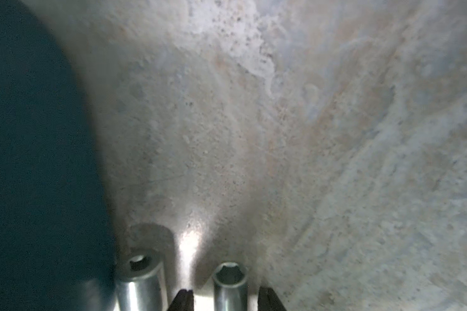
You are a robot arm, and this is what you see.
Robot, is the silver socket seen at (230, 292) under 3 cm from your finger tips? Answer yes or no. yes
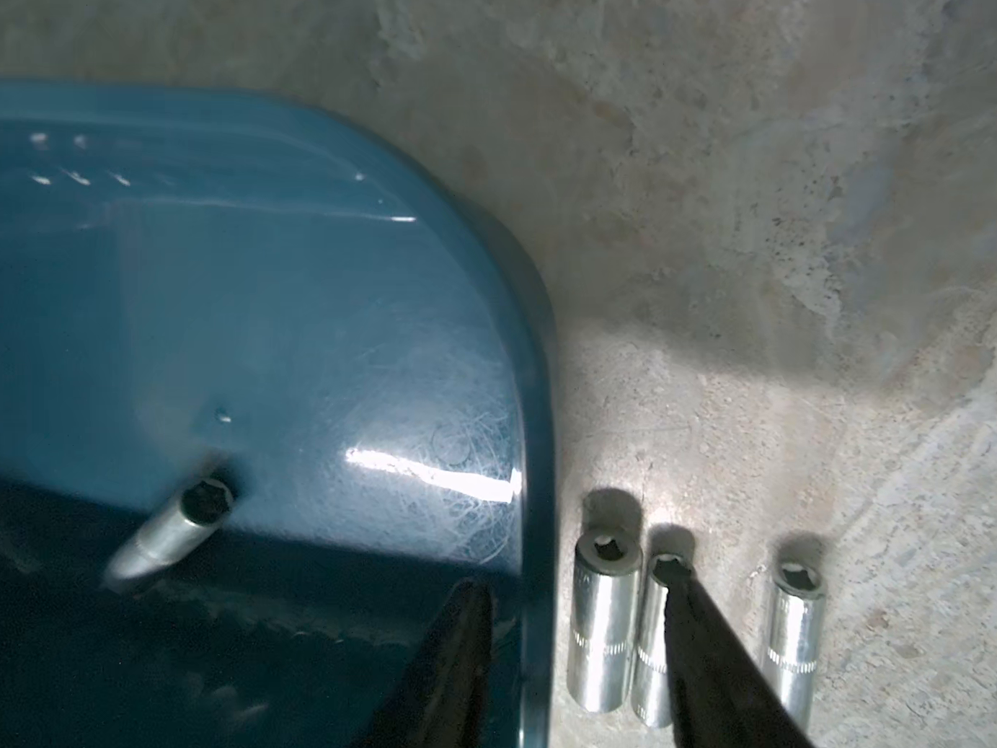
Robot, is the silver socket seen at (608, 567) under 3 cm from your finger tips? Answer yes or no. no
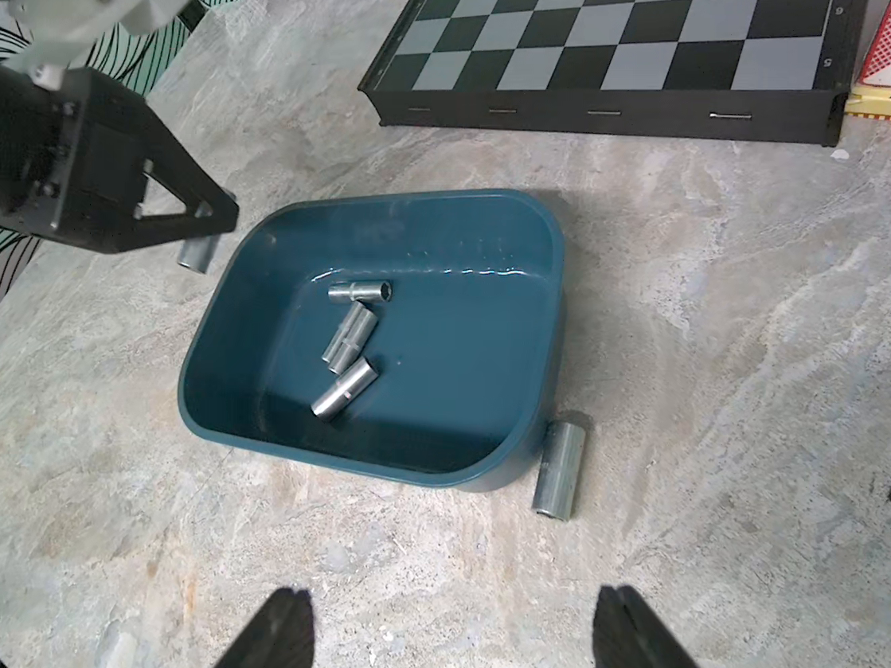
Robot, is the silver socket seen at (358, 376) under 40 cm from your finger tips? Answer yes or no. yes
